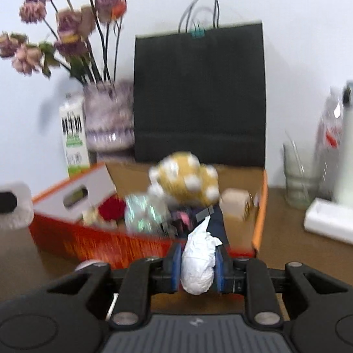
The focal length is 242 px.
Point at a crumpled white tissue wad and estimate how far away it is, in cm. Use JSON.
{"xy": [198, 261], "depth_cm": 11.6}
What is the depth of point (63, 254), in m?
0.294
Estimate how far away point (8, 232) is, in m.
0.358
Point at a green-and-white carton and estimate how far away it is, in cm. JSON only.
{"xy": [76, 141], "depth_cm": 53.0}
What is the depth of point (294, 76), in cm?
43.6
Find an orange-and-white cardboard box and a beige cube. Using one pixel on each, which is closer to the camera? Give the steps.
Orange-and-white cardboard box: at (93, 232), depth: about 24.7 cm
Beige cube: at (234, 204), depth: about 38.2 cm
Compare the depths: 24.7 < 38.2
Closer: orange-and-white cardboard box
